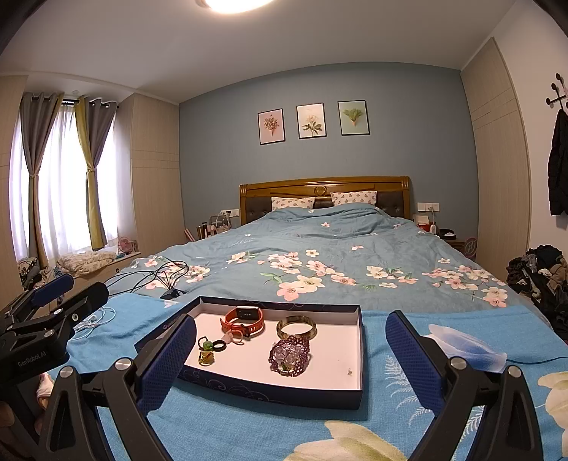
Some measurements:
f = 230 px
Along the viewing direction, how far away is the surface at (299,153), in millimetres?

About 2417 mm

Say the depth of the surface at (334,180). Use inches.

About 89.9 in

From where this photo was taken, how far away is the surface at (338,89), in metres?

About 2.169 m

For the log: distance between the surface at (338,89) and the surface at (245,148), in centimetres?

About 126.7 cm

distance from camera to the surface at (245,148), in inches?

About 102.4 in

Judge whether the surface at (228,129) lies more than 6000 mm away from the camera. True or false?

False

